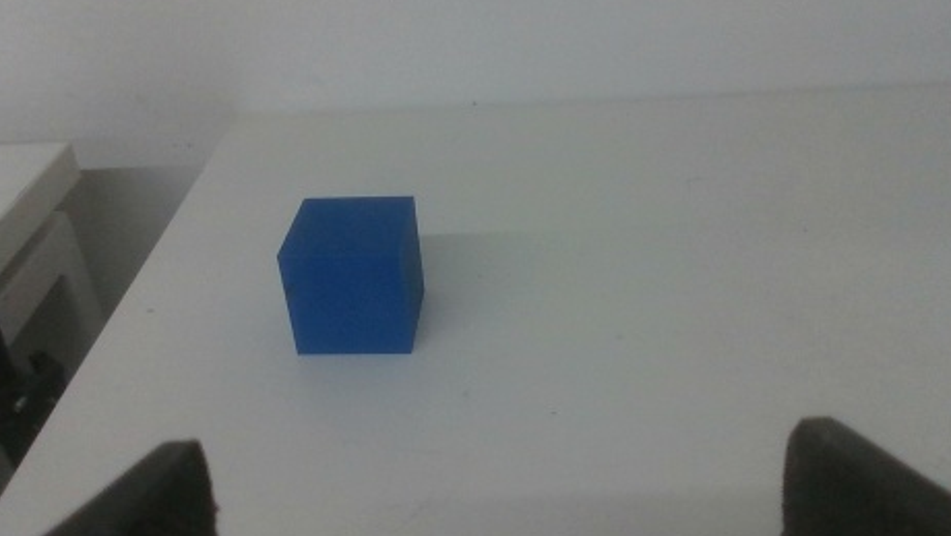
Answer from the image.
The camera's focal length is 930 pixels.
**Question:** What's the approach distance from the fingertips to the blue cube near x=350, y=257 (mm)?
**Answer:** 239 mm

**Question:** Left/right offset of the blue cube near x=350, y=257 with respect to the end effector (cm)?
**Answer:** 5.3 cm left

